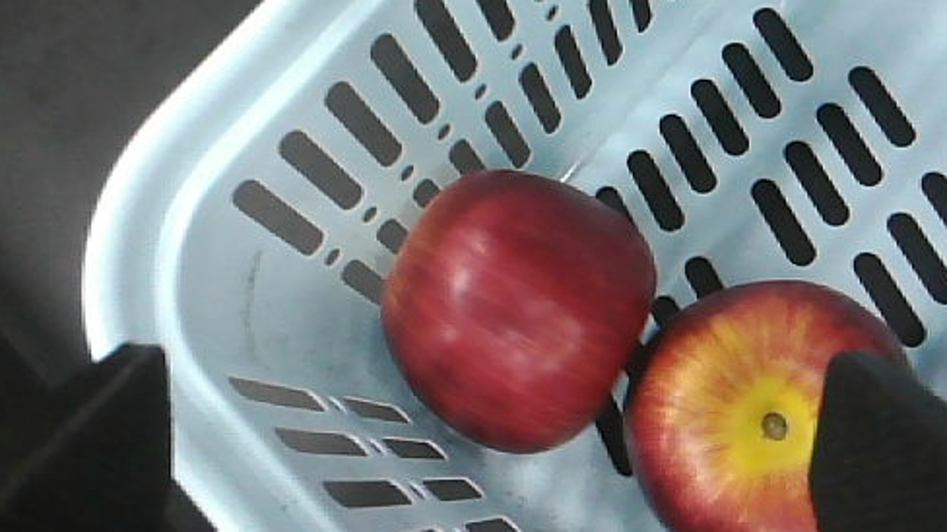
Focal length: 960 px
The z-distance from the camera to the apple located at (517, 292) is 11 inches.
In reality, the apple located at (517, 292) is 3 inches wide.
